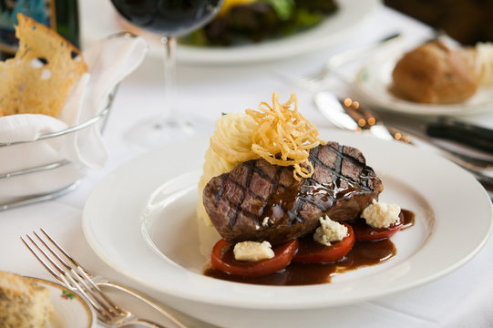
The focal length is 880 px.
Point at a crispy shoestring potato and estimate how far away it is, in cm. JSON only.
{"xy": [284, 136], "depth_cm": 61.3}
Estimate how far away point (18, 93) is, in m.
0.70
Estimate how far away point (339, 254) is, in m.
0.58
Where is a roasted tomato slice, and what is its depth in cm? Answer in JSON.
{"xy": [254, 267], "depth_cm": 55.9}
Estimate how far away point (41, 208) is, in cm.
67.0
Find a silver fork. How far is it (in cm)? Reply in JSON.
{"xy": [339, 61], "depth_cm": 98.2}
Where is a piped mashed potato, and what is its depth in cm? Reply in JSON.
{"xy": [260, 142], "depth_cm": 62.4}
